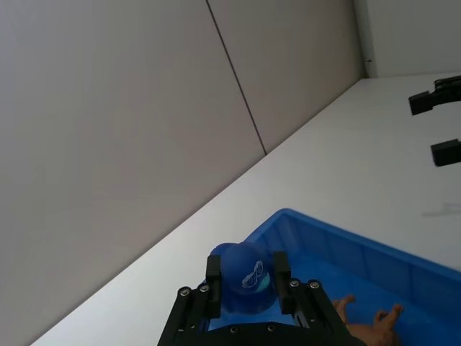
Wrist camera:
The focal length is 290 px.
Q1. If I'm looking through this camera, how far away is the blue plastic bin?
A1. 29 cm

